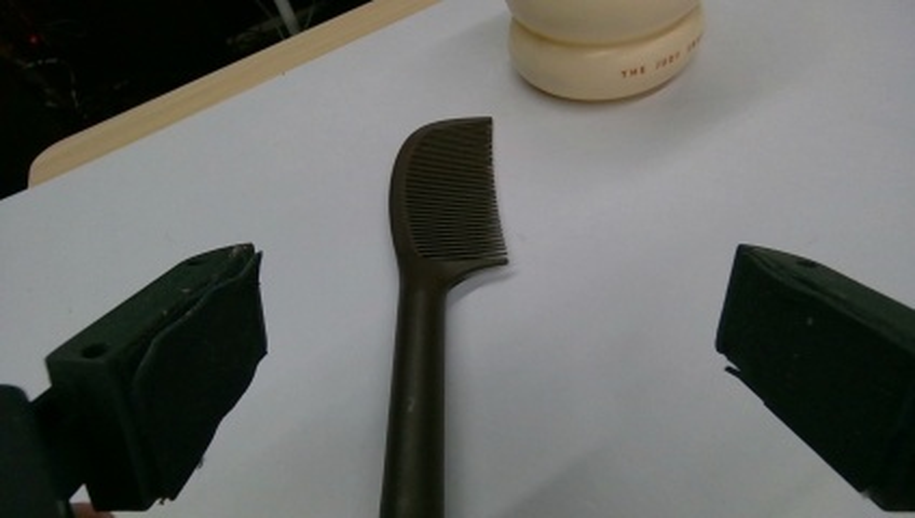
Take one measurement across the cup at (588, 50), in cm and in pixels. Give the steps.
Physical size ≈ 9.3 cm
Edge pixels: (510, 50), (693, 50)
Apparent size = 693 - 510 = 183 px
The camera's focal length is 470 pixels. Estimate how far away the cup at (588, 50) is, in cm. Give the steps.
Depth = focal length × physical size / apparent size = 470 × 9.3 / 183 = 23.9 cm
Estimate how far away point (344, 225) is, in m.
0.229
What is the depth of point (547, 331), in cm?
17.7
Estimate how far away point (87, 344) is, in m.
0.060
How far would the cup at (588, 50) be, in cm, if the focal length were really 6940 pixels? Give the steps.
Depth = focal length × physical size / apparent size = 6940 × 9.3 / 183 = 352.7 cm
